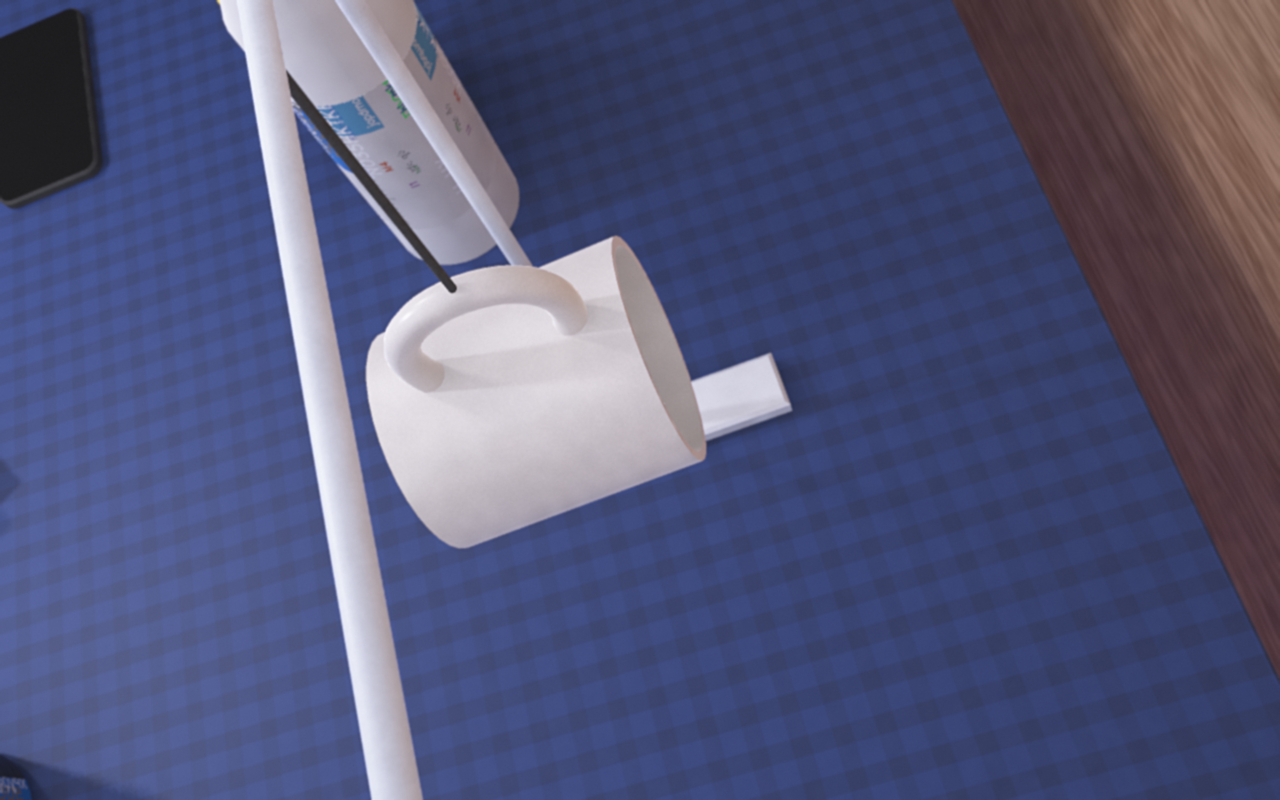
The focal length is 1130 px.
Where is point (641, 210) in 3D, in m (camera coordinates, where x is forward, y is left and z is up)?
(0.630, -0.001, 0.106)

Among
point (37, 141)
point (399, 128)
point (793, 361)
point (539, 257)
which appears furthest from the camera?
point (37, 141)

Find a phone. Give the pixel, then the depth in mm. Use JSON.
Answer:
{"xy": [47, 109], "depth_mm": 750}

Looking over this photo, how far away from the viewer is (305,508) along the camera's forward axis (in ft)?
1.989

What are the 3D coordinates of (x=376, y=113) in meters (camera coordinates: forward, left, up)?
(0.519, 0.121, 0.132)

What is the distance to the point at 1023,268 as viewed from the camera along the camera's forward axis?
0.568 m

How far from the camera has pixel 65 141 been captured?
2.413ft

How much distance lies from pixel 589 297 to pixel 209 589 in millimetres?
381

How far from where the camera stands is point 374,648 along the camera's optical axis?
0.152 metres

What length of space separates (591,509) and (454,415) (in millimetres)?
259

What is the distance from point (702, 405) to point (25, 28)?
0.571 meters

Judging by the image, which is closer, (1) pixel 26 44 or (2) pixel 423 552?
(2) pixel 423 552

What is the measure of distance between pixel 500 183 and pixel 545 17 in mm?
140

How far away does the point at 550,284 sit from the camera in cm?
29.1

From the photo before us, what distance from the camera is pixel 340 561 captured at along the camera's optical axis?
15.8cm

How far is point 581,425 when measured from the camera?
314 mm

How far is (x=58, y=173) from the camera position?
0.726 metres

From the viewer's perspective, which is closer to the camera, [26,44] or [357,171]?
[357,171]
